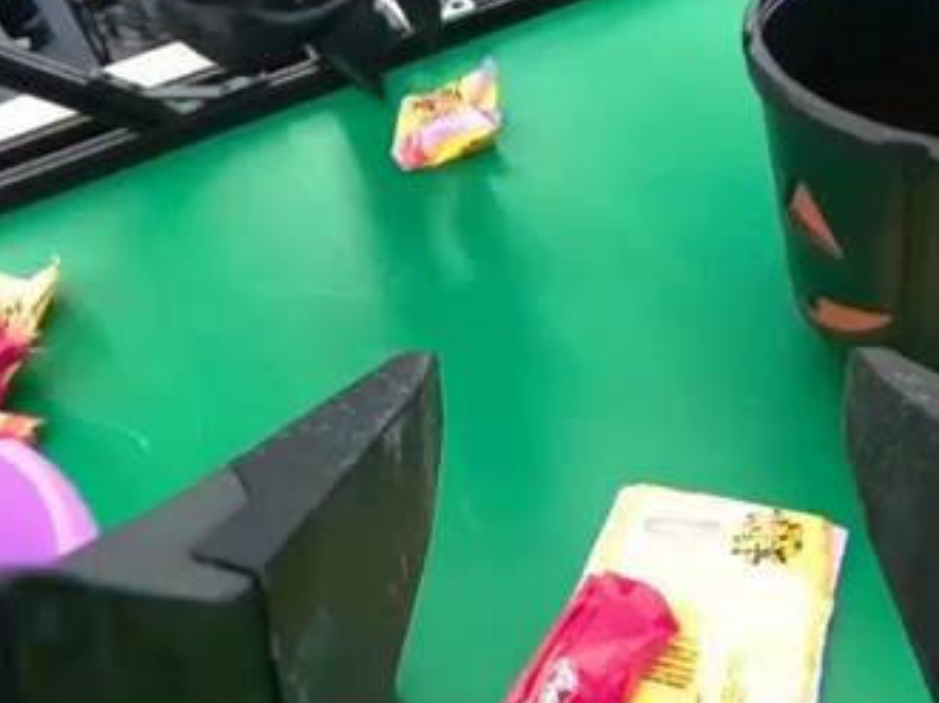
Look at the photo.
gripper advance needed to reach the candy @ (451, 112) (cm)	43.6
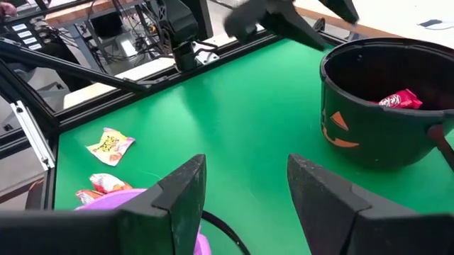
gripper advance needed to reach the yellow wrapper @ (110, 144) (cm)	33.4
